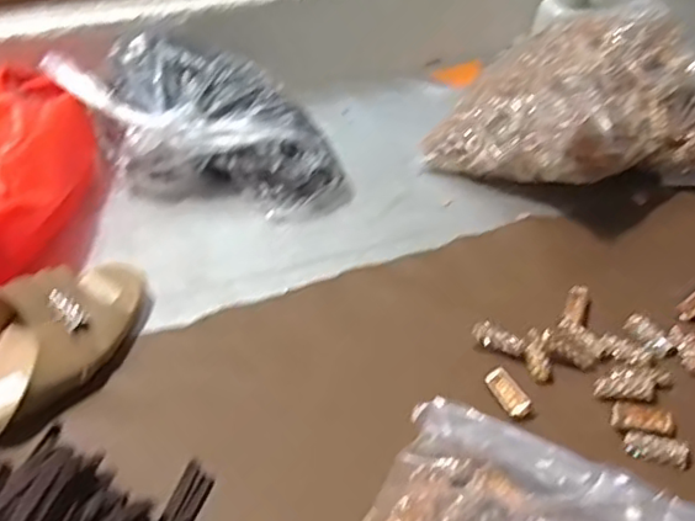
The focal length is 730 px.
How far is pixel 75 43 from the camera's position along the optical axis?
2.350ft

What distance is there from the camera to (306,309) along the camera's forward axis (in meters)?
0.565

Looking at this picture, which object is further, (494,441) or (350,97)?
(350,97)

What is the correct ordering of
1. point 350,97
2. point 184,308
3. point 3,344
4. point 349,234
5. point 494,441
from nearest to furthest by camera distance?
point 494,441 → point 3,344 → point 184,308 → point 349,234 → point 350,97

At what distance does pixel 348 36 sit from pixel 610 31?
0.952 ft

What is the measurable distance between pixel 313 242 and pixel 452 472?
0.858 ft

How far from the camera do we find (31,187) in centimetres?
57.6

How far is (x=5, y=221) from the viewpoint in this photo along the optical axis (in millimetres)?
540

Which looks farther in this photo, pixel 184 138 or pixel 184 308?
pixel 184 138

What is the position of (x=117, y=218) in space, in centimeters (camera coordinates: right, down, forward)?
(-20.5, -3.8, 64.6)

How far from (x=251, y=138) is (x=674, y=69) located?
0.387m

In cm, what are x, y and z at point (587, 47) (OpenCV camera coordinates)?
(22.4, -20.0, 67.2)

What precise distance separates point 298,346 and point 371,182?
0.704 feet

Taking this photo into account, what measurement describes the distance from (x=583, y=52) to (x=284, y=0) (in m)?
0.329

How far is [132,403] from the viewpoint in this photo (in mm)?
496

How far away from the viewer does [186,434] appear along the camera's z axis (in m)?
0.490

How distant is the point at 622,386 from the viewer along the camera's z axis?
49.1 cm

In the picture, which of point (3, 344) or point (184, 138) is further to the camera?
point (184, 138)

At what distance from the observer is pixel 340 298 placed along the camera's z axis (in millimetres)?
577

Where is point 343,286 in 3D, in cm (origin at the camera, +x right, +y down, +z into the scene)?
(-0.4, 2.1, 58.6)

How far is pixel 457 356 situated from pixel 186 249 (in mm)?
250

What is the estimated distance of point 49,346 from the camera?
0.496m

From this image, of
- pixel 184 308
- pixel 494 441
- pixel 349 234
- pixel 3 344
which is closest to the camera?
pixel 494 441
